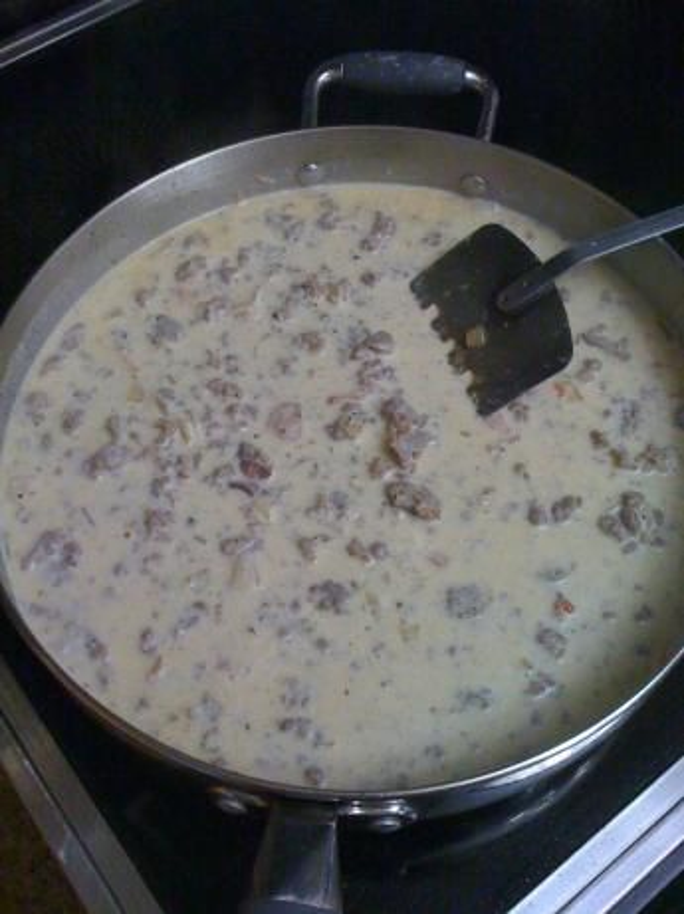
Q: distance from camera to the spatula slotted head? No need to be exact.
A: 0.90 metres
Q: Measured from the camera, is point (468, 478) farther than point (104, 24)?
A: No
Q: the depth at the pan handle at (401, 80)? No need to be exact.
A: 0.92 metres
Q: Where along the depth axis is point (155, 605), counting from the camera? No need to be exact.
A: 0.83 metres
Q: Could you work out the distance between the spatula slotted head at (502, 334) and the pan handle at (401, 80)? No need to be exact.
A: 0.14 metres
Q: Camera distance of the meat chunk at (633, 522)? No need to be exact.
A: 0.85 metres
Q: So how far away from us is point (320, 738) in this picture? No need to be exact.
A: 0.79 metres
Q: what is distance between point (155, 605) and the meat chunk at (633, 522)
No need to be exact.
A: 0.23 metres
